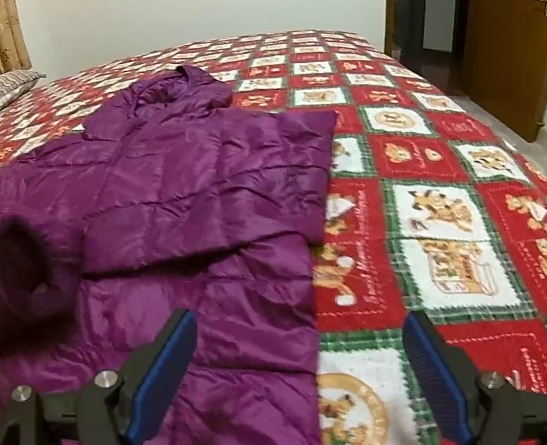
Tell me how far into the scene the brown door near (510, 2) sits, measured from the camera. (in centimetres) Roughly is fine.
Looking through the camera, the brown door near (510, 2) is about 133 cm away.

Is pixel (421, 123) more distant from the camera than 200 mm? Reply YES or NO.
YES

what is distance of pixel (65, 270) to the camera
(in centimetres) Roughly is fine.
The z-distance from the camera to pixel (65, 270) is 19 cm.

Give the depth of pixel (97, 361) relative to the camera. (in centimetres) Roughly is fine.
Looking through the camera, pixel (97, 361) is about 15 cm away.

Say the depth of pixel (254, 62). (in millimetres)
Seen from the camera, pixel (254, 62) lies at a depth of 685 mm.

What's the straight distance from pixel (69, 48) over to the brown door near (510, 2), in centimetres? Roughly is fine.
The segment joining pixel (69, 48) and the brown door near (510, 2) has a length of 306 cm.

